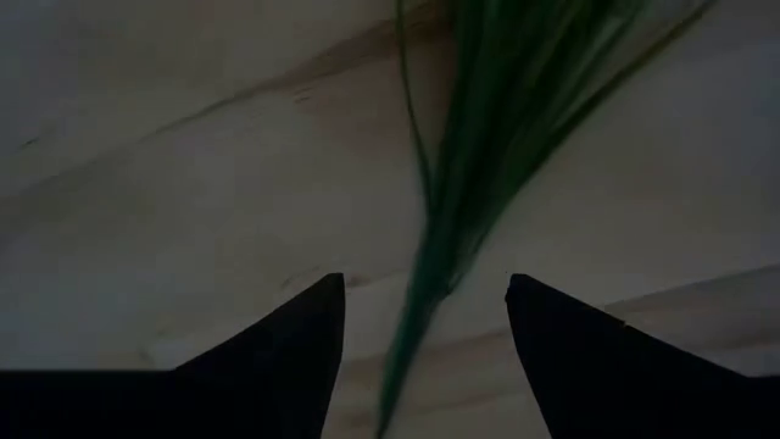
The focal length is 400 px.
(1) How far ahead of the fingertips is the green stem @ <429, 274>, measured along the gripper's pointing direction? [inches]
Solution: Around 2.1 inches forward.
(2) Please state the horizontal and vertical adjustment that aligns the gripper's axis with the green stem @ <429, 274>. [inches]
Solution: It's 0.2 inches right and 1.0 inches down in the gripper's frame.
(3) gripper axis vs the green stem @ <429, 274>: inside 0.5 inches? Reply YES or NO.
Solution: NO.
